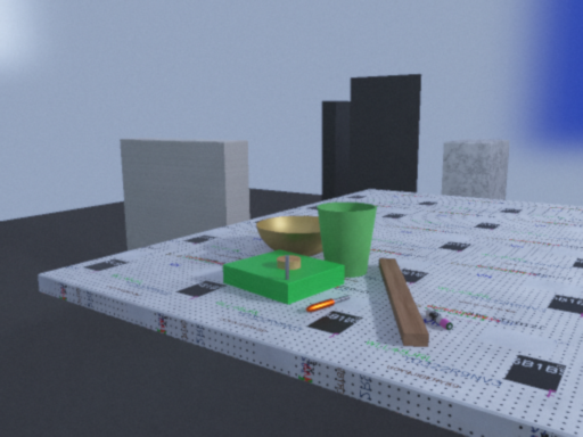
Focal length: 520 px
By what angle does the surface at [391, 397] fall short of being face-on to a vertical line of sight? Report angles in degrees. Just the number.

90

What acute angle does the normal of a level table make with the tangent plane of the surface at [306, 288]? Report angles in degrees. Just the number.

0

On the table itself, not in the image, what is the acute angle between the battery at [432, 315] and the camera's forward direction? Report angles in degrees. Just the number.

15

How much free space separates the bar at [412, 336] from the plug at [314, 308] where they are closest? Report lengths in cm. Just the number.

5

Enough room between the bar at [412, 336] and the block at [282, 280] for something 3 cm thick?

Yes.

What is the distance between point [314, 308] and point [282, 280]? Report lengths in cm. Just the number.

6

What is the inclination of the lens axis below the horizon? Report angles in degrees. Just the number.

11

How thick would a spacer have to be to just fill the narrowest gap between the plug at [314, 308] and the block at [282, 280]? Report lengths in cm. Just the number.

3

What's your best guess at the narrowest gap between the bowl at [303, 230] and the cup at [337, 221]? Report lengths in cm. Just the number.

2

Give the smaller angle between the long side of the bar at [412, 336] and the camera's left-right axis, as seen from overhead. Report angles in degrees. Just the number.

86

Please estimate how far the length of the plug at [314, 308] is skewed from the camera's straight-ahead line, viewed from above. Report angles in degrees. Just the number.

51

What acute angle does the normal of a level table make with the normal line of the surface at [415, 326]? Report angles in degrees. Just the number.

0

